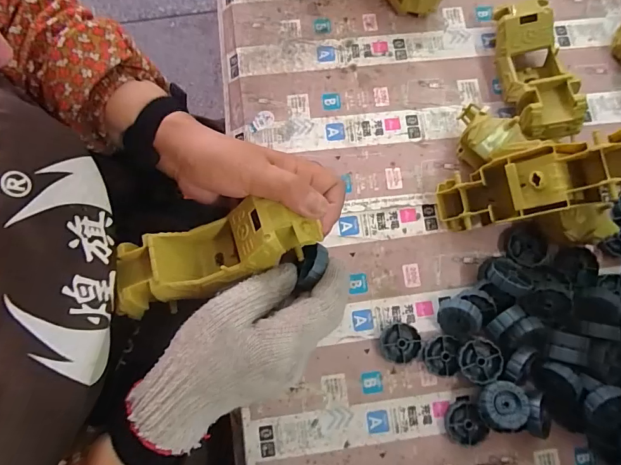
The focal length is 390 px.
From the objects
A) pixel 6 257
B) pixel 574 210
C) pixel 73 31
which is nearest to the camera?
pixel 6 257

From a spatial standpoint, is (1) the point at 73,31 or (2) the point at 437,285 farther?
(2) the point at 437,285

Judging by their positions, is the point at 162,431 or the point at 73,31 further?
the point at 73,31

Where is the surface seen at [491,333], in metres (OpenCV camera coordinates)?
(0.167, 0.093, 0.360)

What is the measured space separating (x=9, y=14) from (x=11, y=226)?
0.614ft

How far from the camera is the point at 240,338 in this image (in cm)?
26.1

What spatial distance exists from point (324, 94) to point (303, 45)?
66 mm

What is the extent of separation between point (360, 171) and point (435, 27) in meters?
0.198

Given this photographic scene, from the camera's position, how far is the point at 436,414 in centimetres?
37.4

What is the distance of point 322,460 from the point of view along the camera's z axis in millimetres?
369

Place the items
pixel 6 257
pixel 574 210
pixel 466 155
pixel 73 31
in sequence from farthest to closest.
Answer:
pixel 466 155
pixel 574 210
pixel 73 31
pixel 6 257

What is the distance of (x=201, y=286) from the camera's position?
302 millimetres

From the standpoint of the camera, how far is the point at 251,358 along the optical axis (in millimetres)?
256

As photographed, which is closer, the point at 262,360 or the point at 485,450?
the point at 262,360

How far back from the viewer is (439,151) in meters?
0.414

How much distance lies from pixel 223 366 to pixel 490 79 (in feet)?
1.330

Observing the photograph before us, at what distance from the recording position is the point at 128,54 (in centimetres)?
32.0

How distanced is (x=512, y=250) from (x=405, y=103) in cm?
19.0

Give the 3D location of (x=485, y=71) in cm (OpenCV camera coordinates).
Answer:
(19.7, -18.1, 43.4)

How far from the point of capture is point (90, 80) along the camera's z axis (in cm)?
30.6

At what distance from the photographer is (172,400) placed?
10.13 inches

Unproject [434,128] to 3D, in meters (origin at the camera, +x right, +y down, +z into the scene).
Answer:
(0.133, -0.112, 0.417)

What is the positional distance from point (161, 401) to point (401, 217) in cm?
26.9
